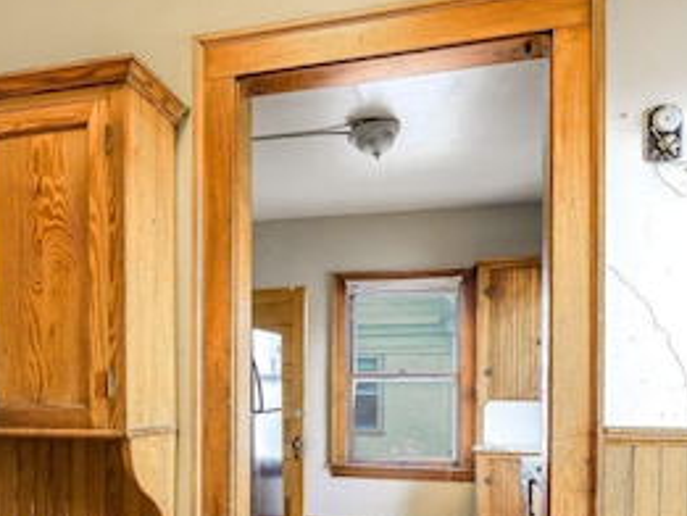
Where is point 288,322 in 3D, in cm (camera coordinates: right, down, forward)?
(-49, 55, 618)

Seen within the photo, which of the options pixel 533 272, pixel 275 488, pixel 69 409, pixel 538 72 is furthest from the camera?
pixel 533 272

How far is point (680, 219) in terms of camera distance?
6.44 ft

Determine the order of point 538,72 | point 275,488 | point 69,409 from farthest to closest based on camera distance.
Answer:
point 275,488 → point 538,72 → point 69,409

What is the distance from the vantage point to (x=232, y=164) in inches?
85.0

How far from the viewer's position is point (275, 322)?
6.20 meters

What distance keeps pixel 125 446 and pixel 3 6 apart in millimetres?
1470

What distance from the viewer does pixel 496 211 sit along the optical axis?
6101 mm

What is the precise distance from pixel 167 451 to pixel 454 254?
4340 mm

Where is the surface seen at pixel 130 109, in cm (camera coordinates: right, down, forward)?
(-55, -37, 191)

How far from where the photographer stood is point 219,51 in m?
2.21

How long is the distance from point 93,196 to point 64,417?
573mm

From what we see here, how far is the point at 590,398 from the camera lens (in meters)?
1.91

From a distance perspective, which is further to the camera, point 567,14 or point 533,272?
point 533,272

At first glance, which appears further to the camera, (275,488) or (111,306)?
(275,488)

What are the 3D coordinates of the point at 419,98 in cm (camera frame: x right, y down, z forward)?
(32, -72, 383)

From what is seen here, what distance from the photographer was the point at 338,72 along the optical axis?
2.20 meters

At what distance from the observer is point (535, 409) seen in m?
5.65

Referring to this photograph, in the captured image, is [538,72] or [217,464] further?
[538,72]

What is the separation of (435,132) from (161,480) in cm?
288

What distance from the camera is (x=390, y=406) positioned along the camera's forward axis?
624 centimetres

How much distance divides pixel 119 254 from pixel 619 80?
128cm

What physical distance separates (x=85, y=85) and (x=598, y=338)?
4.66 feet
